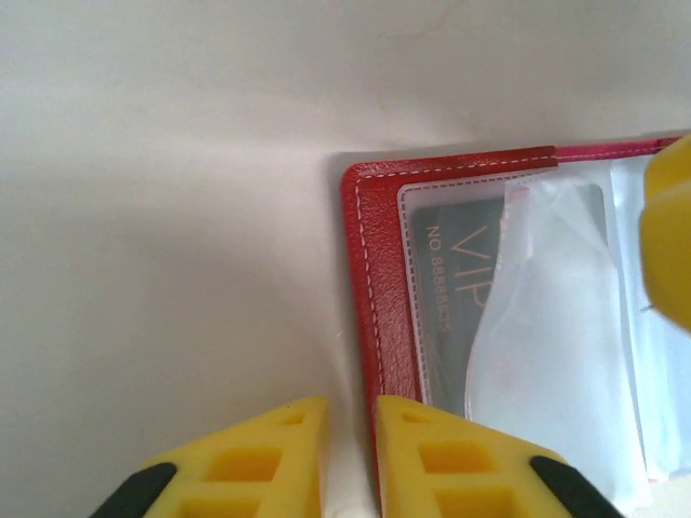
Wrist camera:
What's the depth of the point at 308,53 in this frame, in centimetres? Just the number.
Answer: 9.5
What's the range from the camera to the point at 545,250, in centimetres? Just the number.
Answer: 11.0
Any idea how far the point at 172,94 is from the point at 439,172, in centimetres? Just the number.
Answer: 6.2
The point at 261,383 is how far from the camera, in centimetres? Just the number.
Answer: 9.5
